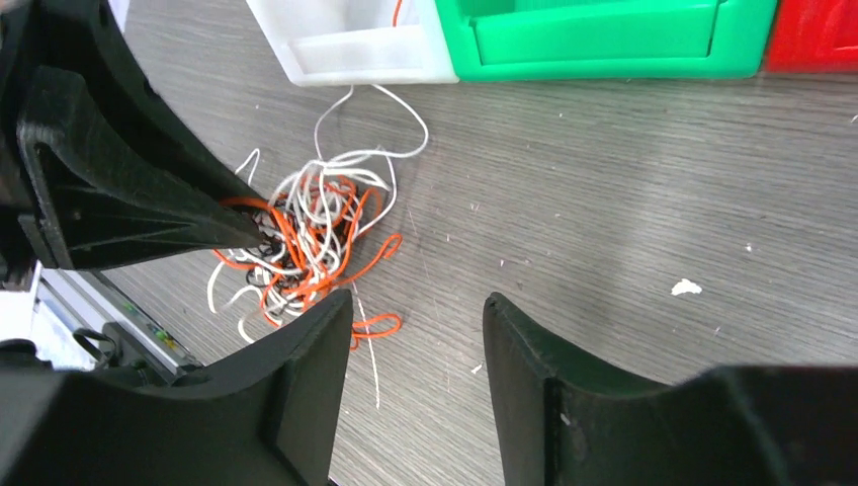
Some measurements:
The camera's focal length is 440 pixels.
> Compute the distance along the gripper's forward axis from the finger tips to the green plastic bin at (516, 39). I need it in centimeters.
10.4 cm.
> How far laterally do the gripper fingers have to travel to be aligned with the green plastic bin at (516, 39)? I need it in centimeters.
Right by 4.3 cm.
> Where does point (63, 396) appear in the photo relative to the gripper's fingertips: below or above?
Below.
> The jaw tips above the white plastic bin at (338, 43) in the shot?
No.
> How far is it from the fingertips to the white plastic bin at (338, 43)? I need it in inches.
6.4 in.
